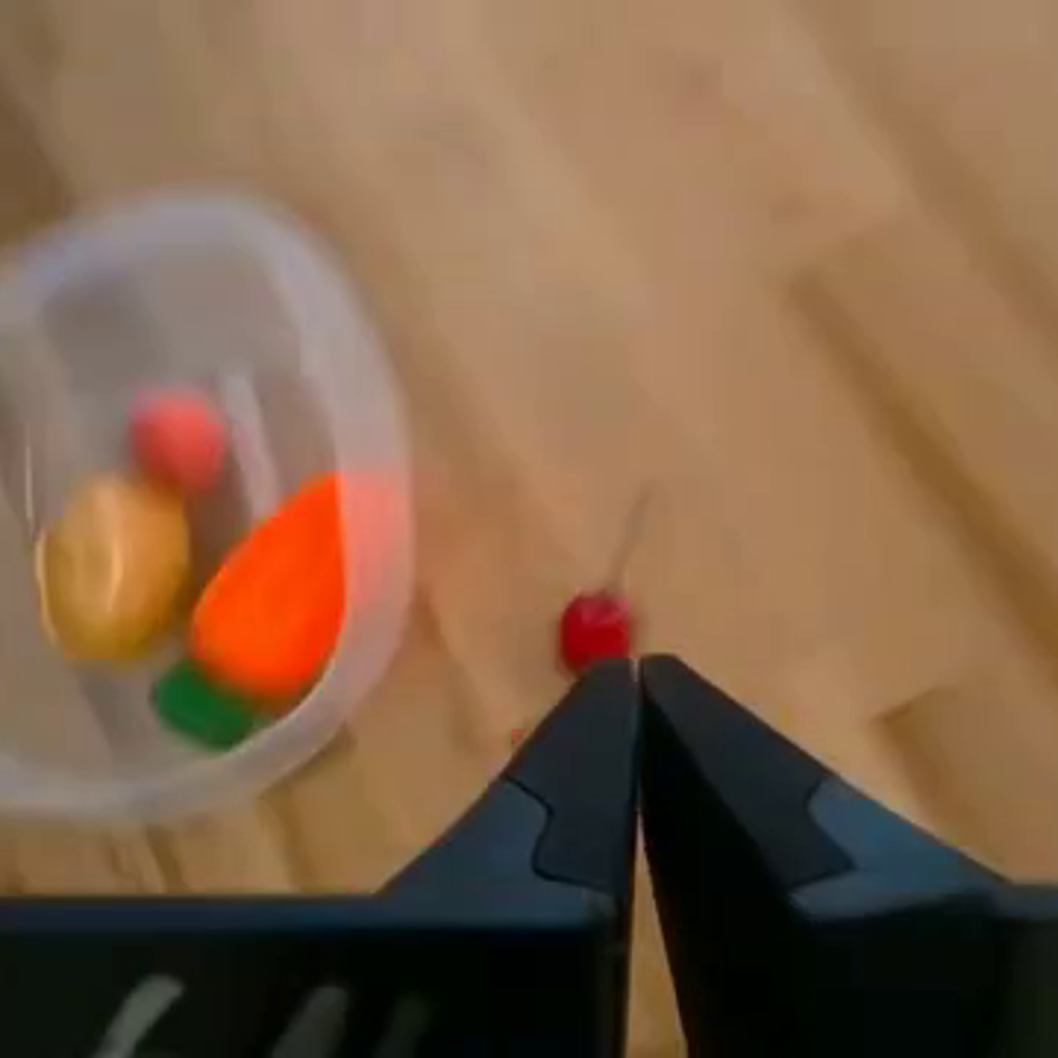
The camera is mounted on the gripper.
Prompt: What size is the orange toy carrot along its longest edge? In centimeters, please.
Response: 5.6cm

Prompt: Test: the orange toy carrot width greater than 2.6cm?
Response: yes

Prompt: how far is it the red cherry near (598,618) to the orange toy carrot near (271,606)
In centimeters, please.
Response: 9.0cm

